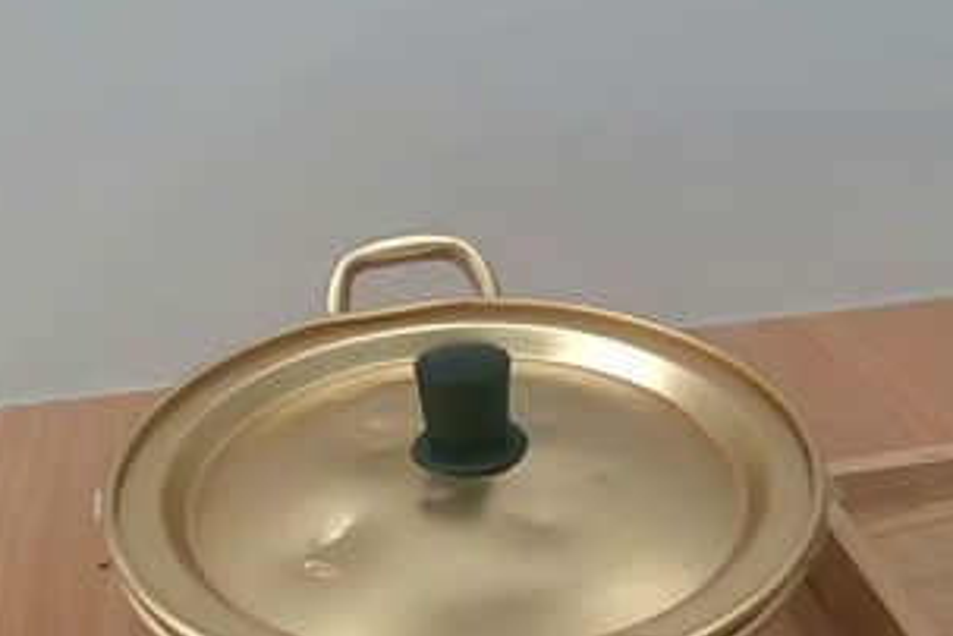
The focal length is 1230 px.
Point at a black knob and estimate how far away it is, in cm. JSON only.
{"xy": [470, 442], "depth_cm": 28.7}
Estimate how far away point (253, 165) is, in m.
0.450
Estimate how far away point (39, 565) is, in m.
0.385
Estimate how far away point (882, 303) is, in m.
0.534
